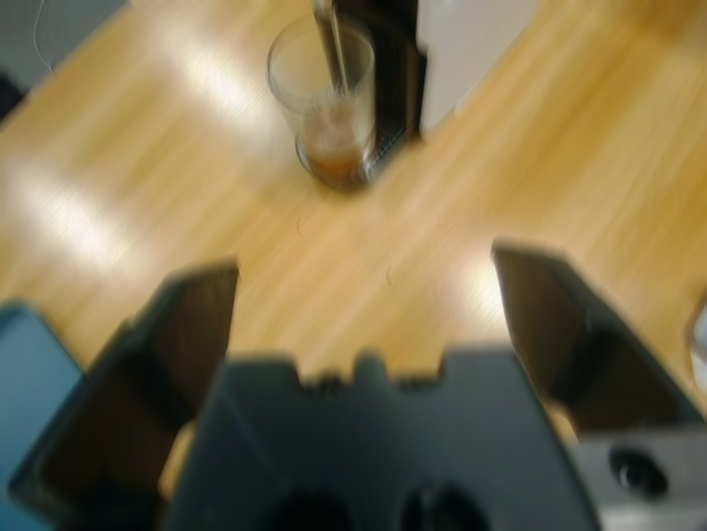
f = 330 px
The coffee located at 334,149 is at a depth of 10 in.
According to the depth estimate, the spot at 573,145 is 12 in from the camera.
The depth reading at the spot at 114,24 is 15 in.
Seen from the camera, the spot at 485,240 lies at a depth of 11 in.
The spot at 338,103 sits 8 in from the camera.
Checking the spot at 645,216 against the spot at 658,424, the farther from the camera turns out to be the spot at 645,216.
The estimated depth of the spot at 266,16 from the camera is 15 in.
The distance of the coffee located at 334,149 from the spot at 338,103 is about 2 in.
